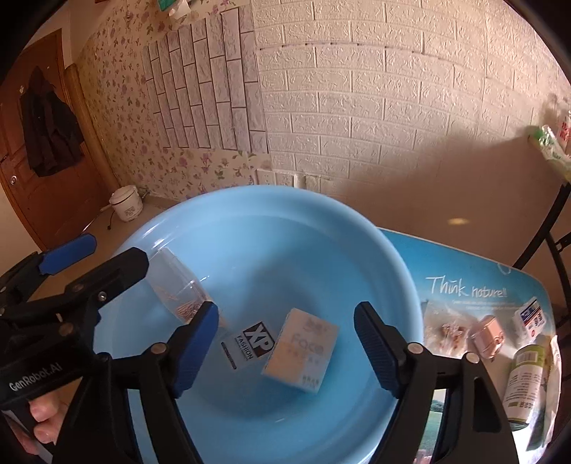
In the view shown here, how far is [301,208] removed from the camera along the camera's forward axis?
0.664 ft

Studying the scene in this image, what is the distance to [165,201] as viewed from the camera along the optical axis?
1.330m

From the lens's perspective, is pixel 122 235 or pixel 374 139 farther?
pixel 122 235

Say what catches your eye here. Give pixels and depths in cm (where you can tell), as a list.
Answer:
- light blue plastic basin [378, 250]: 14.7 cm
- printed blue tabletop [464, 264]: 23.8 cm
- black-and-white XP Fashion tag [252, 344]: 19.4 cm
- small white box [532, 318]
- green-white can [525, 386]
- beige tissue pack [302, 352]

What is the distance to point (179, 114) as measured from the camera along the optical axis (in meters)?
0.780

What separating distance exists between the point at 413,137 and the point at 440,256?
44.9 cm

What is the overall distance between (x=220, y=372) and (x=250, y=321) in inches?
2.46

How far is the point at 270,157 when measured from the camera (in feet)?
2.592

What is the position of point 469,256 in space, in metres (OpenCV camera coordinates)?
(0.280, 0.017, 0.247)

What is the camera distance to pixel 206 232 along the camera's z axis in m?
0.222

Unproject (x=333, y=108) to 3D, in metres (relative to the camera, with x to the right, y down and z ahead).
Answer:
(0.145, -0.414, 0.558)

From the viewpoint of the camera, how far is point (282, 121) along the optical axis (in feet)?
2.156

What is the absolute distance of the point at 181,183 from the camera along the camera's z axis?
3.730 ft

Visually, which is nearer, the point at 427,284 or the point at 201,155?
the point at 427,284

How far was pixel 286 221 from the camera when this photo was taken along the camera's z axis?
0.214 meters

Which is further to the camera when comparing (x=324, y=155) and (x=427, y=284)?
(x=324, y=155)

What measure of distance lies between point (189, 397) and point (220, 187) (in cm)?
100.5

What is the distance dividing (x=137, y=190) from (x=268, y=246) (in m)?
1.598
